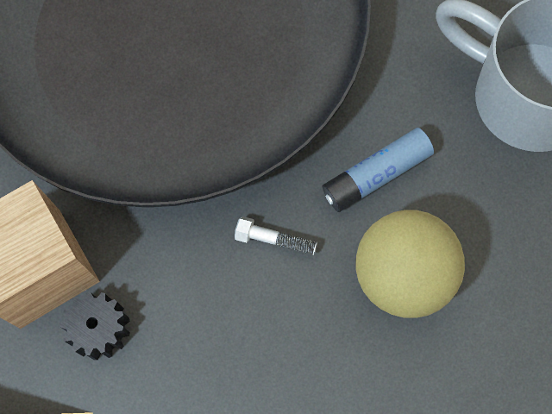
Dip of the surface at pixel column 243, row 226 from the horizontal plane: 0 degrees
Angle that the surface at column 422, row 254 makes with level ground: 9 degrees
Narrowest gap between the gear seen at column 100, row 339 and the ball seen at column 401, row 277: 127 mm
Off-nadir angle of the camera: 19 degrees
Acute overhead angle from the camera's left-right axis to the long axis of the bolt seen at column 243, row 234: 16 degrees
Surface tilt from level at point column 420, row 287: 39 degrees
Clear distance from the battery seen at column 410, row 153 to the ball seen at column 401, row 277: 24 mm
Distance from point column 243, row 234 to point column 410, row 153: 105 mm
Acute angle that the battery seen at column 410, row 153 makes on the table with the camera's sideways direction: 32 degrees
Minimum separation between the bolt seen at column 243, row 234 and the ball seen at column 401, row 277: 26 mm
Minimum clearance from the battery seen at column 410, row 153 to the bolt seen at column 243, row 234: 21 mm
